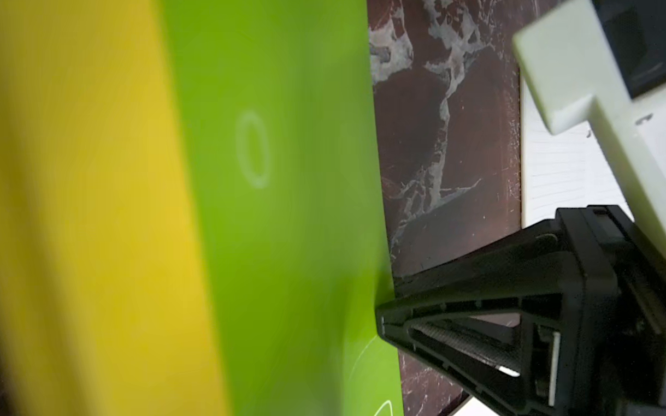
| range the point at (590, 10) to the point at (614, 84) (inches) | 0.8 |
| the point at (590, 10) depth (from camera) (inches) | 3.7 |
| extra camera distance the point at (544, 173) compared to the point at (393, 94) (inches) | 4.3 |
| greater camera distance (the point at (515, 86), the point at (552, 58)) | point at (515, 86) |
| lens-to-point at (614, 84) distance (inches) | 3.7 |
